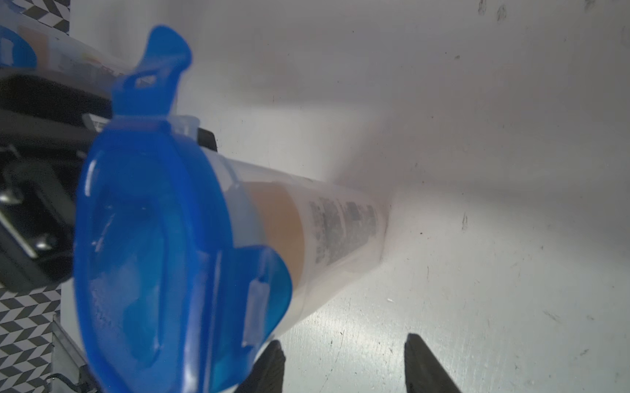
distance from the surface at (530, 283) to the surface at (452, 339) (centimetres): 6
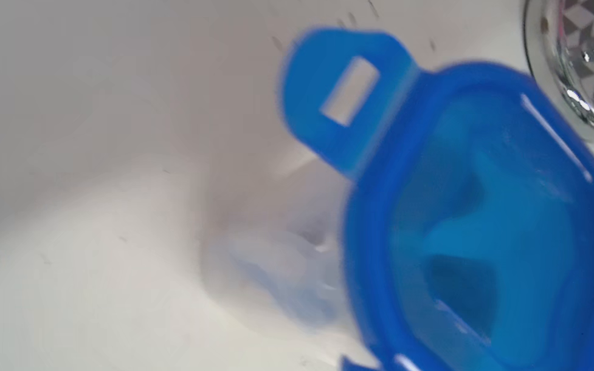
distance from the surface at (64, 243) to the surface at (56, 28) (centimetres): 10
